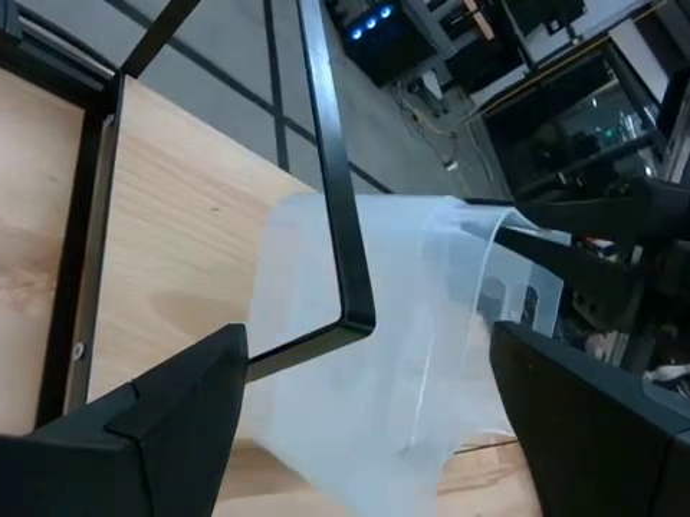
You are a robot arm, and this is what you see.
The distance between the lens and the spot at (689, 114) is 22.5 cm.
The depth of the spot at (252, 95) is 197.4 cm.
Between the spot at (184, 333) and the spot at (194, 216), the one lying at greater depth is the spot at (194, 216).
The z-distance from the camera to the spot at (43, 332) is 21.2 cm.
